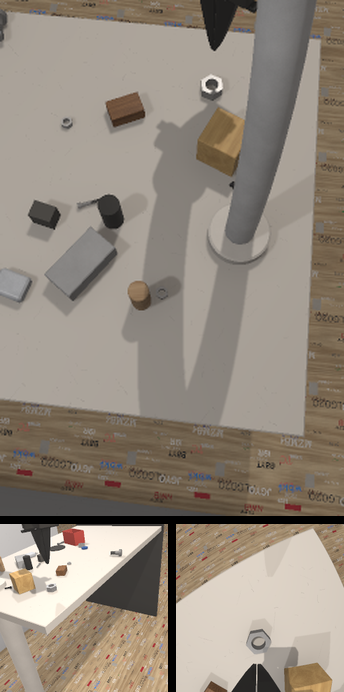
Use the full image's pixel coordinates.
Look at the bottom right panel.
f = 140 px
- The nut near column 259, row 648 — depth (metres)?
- 0.211 m
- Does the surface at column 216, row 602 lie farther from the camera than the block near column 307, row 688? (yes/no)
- Yes
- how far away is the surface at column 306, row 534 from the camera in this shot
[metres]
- 0.207 m
